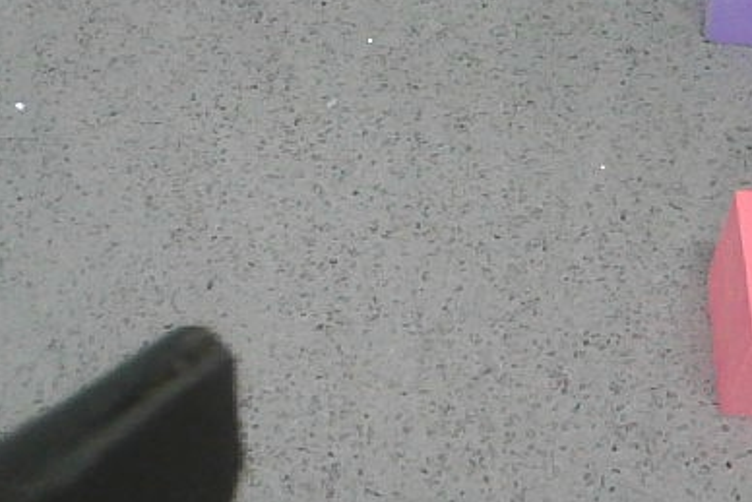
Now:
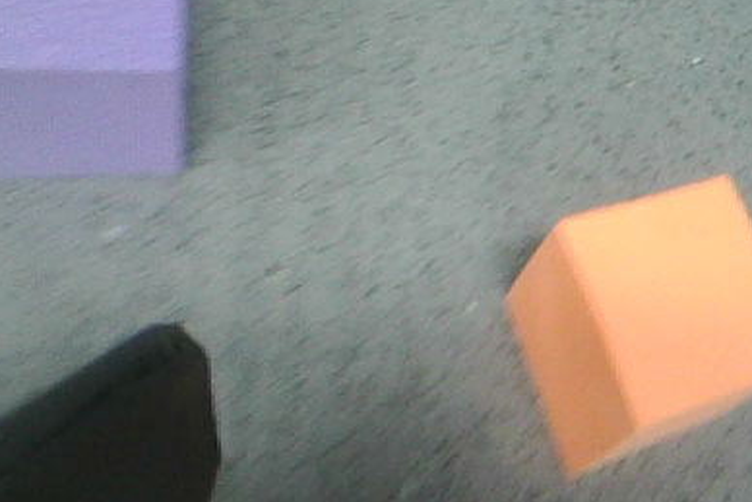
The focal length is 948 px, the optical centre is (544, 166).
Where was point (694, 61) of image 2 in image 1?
out of view
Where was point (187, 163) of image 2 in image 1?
out of view
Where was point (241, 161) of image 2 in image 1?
out of view
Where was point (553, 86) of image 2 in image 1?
out of view
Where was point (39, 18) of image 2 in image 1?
out of view
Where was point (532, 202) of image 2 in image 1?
out of view
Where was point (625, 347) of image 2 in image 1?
out of view
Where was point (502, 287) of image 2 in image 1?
out of view
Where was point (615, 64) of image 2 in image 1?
out of view
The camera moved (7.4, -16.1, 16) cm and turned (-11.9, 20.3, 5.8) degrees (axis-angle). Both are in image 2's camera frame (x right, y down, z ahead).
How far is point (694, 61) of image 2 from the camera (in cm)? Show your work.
Match in image 1: out of view, so can't triangulate
Estimated depth ~ 39.3 cm
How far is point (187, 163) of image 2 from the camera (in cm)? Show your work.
Match in image 1: out of view, so can't triangulate
Estimated depth ~ 30.7 cm
